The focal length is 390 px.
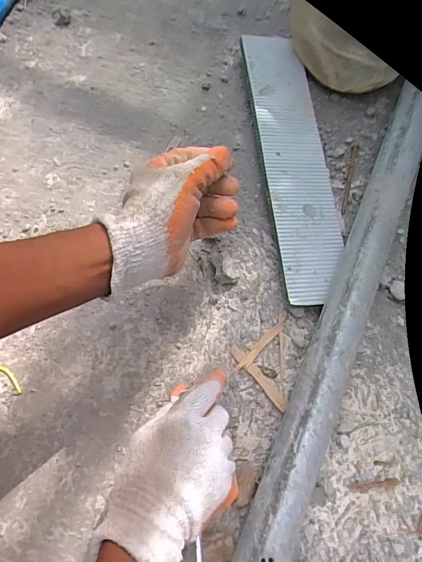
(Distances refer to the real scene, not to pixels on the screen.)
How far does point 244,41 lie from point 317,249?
0.339m

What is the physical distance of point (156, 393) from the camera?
44.2 cm

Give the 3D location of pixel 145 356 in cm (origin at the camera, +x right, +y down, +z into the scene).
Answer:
(-7.6, 8.8, 45.3)

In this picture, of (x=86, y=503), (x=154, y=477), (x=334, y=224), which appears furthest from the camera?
(x=334, y=224)

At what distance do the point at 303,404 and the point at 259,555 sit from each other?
0.442 feet

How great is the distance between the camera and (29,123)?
0.556m

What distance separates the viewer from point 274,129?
517 millimetres

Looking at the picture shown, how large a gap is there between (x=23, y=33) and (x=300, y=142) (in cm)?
45.1

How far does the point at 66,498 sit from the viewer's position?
0.412 metres

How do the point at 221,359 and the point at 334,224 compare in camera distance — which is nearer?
the point at 221,359

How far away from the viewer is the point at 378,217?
0.436 meters

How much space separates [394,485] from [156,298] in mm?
331

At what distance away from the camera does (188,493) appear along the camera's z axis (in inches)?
12.07

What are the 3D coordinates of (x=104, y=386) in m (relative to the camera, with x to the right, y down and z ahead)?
(-0.122, 0.121, 0.445)

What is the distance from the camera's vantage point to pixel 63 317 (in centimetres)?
46.7

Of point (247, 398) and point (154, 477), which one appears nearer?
point (154, 477)

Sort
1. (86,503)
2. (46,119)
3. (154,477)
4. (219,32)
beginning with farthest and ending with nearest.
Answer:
(219,32)
(46,119)
(86,503)
(154,477)

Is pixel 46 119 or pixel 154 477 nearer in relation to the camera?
pixel 154 477

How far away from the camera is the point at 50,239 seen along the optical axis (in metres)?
0.285

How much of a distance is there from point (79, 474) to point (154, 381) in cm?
12.4

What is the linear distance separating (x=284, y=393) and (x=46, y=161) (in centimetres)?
43.5

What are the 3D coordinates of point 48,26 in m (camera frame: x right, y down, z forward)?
(-0.250, -0.391, 0.595)

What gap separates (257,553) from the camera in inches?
13.39
